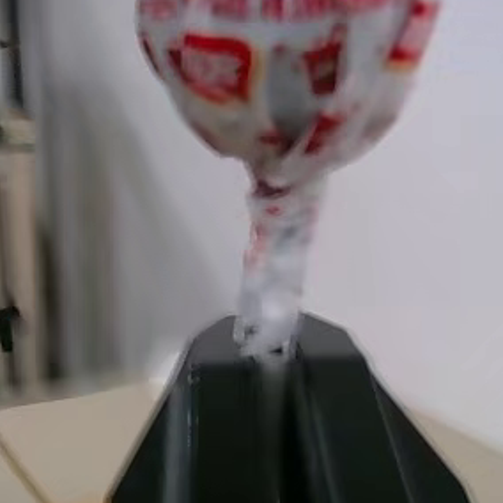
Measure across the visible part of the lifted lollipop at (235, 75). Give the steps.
Real span ≈ 3.0 cm
Edge pixels: (138, 38), (384, 132)
Span in pixels = √((384 − 138)² + (132 − 38)²) = 263 px
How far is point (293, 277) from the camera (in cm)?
8.1
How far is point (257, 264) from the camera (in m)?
0.082
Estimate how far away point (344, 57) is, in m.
0.072
